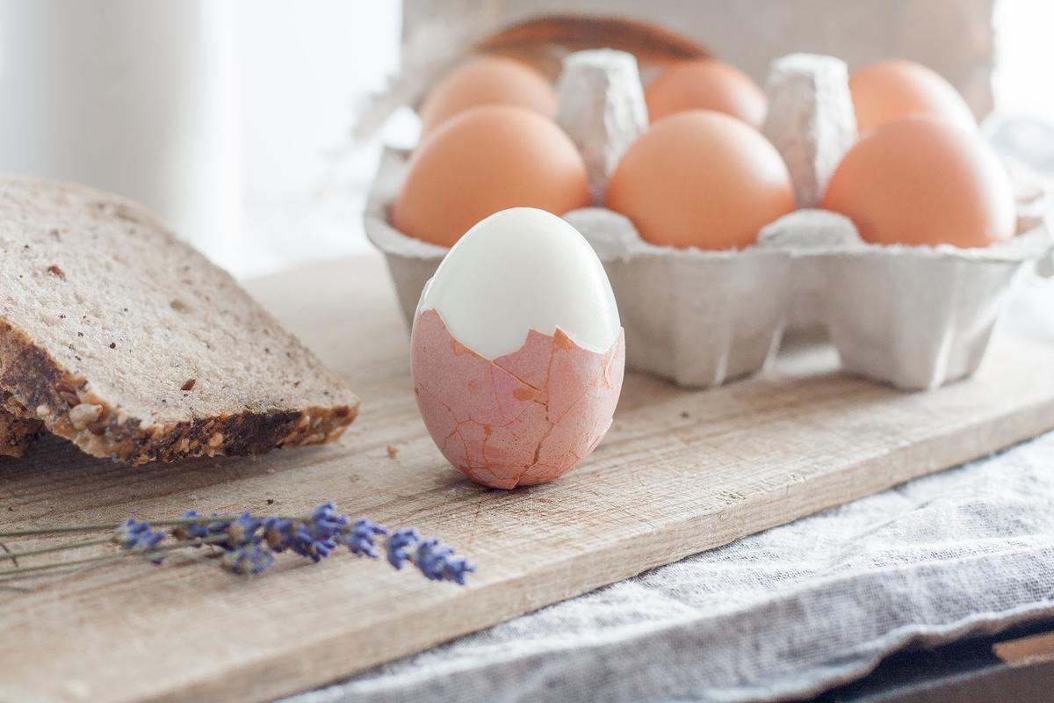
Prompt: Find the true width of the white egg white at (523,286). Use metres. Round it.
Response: The white egg white at (523,286) has a width of 0.04 metres.

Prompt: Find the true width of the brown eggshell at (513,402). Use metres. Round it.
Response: The brown eggshell at (513,402) has a width of 0.04 metres.

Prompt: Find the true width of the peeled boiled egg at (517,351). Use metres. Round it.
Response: The peeled boiled egg at (517,351) has a width of 0.04 metres.

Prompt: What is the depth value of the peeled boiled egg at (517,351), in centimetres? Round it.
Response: Relative to the camera, the peeled boiled egg at (517,351) sits at a depth of 33 centimetres.

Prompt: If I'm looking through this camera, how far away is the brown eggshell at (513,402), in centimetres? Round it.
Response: The brown eggshell at (513,402) has a depth from the camera of 33 centimetres.

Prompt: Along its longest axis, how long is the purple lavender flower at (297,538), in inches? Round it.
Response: Lengthwise, the purple lavender flower at (297,538) comes in at around 3 inches.

